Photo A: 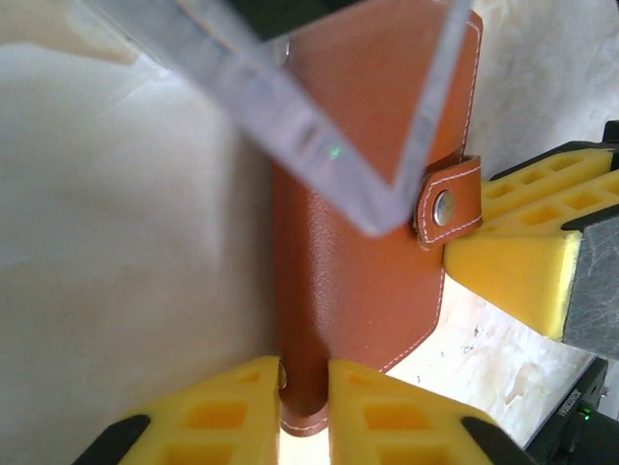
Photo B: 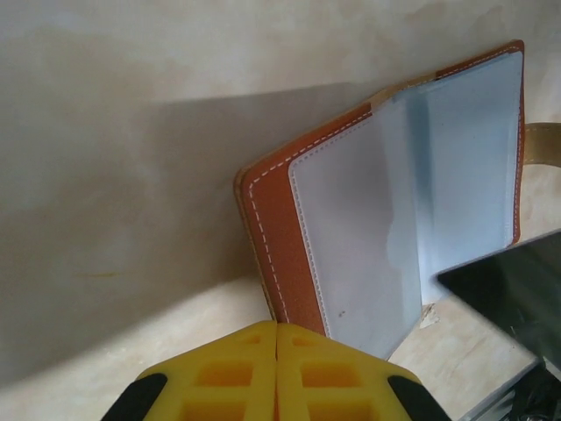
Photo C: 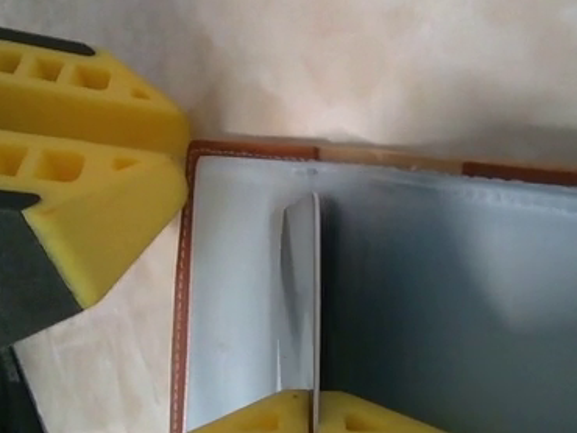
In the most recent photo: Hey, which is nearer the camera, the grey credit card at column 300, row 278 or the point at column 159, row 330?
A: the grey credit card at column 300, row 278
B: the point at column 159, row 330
A
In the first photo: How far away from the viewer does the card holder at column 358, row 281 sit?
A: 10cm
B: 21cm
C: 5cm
A
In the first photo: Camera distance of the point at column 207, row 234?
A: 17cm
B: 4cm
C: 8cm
C
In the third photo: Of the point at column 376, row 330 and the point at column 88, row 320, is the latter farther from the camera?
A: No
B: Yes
B
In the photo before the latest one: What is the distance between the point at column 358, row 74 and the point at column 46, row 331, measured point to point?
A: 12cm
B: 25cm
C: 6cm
A
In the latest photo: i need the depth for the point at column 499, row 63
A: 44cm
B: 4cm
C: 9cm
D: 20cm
C
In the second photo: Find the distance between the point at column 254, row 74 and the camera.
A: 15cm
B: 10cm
B
